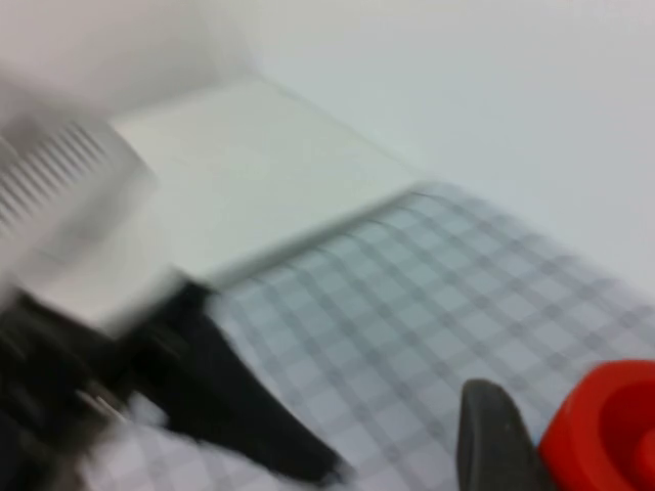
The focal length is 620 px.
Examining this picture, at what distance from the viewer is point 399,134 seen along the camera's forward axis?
80.0 cm

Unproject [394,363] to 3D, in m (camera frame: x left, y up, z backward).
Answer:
(-0.064, -0.095, -0.529)

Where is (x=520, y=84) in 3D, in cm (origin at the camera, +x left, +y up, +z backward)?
(-18.3, 15.4, -56.8)

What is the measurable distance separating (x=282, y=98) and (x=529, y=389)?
2.433 feet

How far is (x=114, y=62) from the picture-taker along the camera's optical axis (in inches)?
43.78

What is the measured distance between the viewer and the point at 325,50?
89.6 cm

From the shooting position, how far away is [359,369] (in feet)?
1.74

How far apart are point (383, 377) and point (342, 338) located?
6.3cm

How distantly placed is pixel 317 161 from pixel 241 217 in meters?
0.15

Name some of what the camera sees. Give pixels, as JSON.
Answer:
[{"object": "red-capped clear test tube", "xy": [609, 419]}]

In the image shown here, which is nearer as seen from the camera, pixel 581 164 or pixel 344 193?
pixel 581 164

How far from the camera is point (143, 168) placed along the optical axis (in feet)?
3.17

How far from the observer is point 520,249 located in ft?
2.02

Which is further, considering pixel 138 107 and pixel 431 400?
pixel 138 107

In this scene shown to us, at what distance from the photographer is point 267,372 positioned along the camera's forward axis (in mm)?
547

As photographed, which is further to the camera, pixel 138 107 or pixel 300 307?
pixel 138 107

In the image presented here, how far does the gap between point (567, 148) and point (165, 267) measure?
1.498 feet

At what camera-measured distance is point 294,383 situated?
53.3 centimetres
